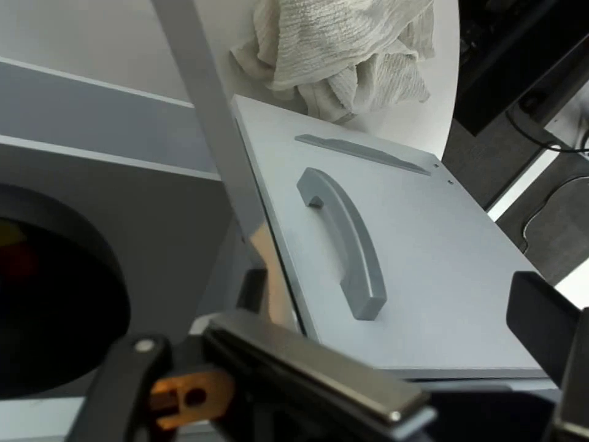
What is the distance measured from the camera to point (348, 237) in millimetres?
277

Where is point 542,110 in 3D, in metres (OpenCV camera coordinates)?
(0.798, -0.354, 1.430)

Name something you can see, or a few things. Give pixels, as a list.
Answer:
- grey strip [196, 86]

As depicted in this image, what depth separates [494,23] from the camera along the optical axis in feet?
3.956

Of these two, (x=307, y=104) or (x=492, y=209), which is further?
(x=492, y=209)

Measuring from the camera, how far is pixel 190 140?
419 mm

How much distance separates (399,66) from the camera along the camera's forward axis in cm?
48.3

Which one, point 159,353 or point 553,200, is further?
point 553,200

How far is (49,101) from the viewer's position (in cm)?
36.4

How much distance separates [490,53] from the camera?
1.170 meters

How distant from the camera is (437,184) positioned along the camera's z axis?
18.22 inches

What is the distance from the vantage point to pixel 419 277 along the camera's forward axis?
314 mm

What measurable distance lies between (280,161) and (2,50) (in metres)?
0.269

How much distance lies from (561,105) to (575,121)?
0.314 feet

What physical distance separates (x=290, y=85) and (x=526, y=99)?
132.8cm

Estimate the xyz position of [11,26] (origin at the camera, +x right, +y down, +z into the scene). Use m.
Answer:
(-0.243, -0.168, 0.395)

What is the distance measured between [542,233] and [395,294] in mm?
2017

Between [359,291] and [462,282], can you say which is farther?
[462,282]
